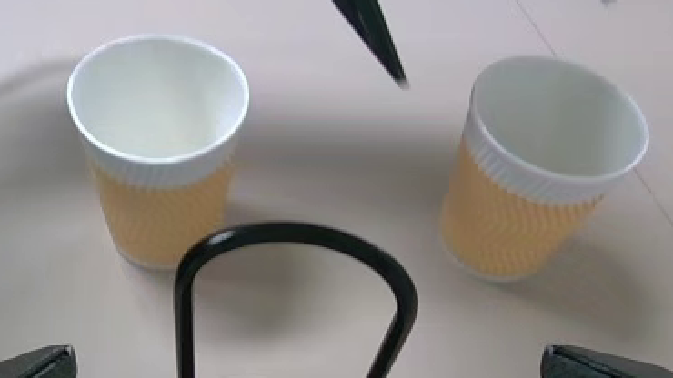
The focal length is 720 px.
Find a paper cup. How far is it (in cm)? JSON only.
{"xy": [159, 102], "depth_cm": 31.7}
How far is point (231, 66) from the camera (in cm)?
29.2
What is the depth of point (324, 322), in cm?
32.6
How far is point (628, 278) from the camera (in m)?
0.348
